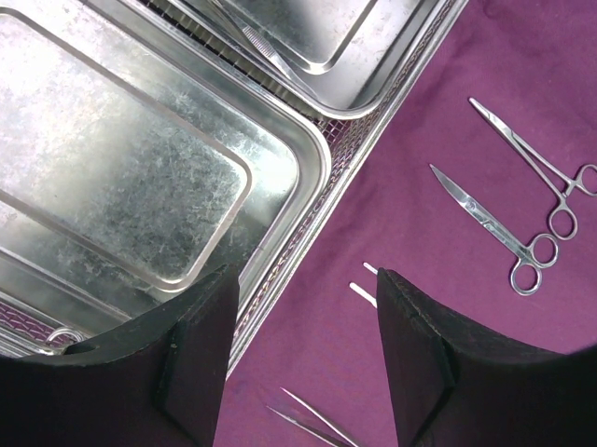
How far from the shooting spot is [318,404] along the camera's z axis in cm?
28.1

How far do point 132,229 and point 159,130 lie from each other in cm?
6.2

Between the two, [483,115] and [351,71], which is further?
[483,115]

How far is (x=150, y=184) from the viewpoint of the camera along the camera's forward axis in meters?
0.248

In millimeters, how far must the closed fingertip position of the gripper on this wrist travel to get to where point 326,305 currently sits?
136

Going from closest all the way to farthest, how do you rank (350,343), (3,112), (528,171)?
(3,112)
(350,343)
(528,171)

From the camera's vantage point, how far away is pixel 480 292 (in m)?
0.303

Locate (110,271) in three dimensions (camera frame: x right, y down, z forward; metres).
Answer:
(-0.114, 0.029, 0.247)

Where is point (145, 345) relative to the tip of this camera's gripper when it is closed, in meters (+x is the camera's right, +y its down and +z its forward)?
(-0.031, 0.004, -0.074)

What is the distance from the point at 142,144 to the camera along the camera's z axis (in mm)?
246

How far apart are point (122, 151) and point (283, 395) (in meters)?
0.189

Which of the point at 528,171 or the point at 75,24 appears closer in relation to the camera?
the point at 75,24

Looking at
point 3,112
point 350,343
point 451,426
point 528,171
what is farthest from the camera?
point 528,171

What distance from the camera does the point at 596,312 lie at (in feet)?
1.067

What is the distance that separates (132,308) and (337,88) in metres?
0.192

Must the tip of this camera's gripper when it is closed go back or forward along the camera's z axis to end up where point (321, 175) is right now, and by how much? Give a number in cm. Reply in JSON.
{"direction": "forward", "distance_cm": 7.2}

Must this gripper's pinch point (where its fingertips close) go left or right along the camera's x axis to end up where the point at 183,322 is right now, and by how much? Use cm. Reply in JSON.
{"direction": "left", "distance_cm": 2.8}

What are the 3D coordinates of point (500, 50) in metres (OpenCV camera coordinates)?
(0.152, -0.130, 0.296)

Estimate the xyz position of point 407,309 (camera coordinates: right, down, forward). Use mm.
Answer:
(27, 21, 99)

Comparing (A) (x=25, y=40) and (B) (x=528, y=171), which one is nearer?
(A) (x=25, y=40)

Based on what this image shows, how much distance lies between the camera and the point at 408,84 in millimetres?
216

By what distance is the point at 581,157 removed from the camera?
31.6cm

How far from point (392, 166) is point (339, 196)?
3.68 inches

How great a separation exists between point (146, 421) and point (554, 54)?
36.7 centimetres

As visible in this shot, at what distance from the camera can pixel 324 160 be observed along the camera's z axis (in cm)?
22.0

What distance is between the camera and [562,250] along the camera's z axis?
0.316m

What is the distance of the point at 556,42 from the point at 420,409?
0.333 meters
